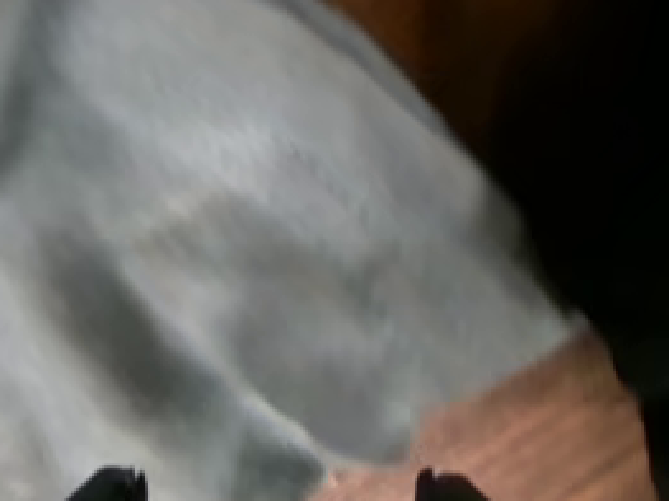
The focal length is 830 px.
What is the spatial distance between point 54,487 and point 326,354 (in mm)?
48

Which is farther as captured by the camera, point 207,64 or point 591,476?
point 591,476

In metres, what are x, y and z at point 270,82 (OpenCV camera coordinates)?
(-0.007, -0.019, 0.092)

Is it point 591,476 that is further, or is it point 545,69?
point 591,476

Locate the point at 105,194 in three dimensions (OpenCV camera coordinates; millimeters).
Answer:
(-28, -7, 100)

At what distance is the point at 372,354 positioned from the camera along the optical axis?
107mm

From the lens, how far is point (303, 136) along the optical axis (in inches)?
3.69

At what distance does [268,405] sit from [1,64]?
0.055 meters

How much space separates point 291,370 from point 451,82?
0.139 feet

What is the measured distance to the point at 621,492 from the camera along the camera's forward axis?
0.119m

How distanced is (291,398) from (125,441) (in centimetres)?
2.5

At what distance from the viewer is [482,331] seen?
0.104 metres

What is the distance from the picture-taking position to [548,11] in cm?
9.0

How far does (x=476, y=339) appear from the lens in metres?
0.105

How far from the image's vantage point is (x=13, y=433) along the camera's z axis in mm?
117

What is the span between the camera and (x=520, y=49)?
0.092m

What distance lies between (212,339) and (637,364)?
2.04 inches

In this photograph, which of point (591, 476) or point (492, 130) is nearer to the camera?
point (492, 130)

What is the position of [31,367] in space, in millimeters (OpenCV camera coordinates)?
(-42, 16, 112)

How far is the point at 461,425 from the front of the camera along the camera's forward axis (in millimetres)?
115
